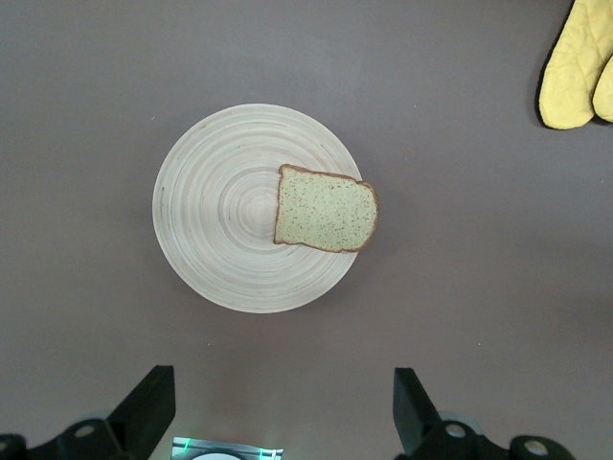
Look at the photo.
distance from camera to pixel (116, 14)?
approx. 48.4 cm
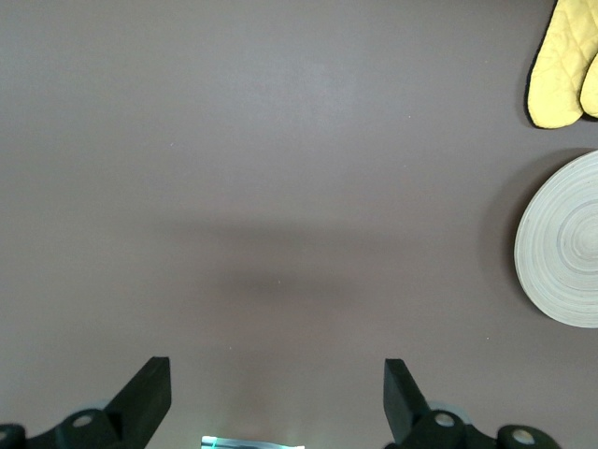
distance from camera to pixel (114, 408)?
approx. 11.5 cm
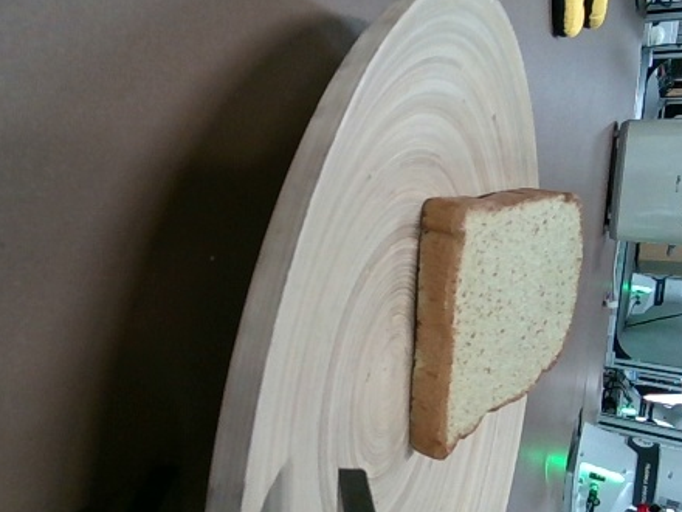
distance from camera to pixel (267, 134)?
approx. 17.7 cm
